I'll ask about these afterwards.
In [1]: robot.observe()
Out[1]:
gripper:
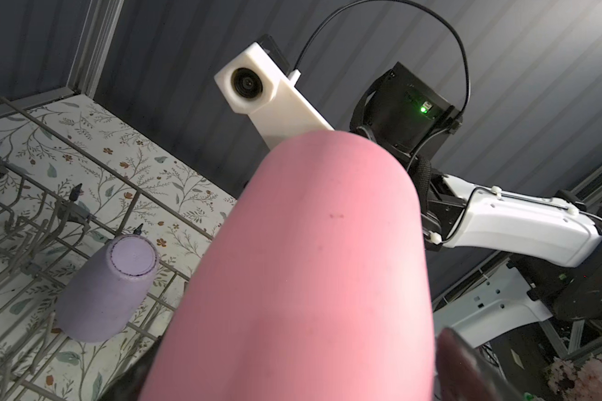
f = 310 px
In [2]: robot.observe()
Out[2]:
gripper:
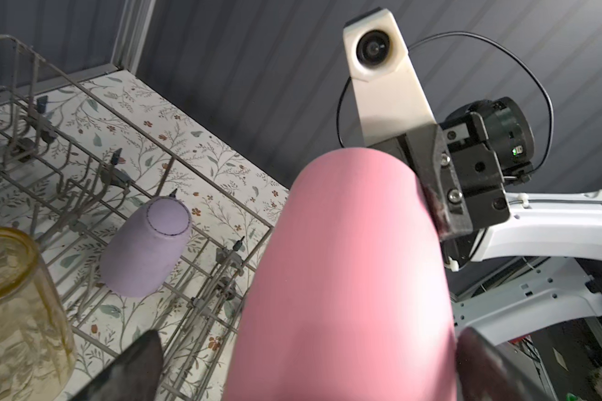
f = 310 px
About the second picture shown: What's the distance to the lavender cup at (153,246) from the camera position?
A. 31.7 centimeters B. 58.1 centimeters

A. 31.7 centimeters

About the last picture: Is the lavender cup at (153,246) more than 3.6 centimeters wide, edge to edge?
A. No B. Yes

B. Yes

